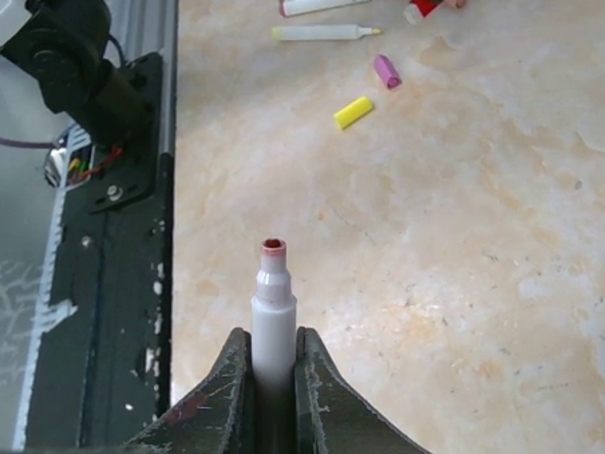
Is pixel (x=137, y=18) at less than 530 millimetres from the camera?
no
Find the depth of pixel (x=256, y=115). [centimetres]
around 51.5 centimetres
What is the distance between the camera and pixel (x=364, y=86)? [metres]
around 0.479 metres
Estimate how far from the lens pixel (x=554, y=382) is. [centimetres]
around 29.9 centimetres
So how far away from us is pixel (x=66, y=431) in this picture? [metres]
around 0.403 metres
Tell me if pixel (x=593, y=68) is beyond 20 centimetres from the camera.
yes
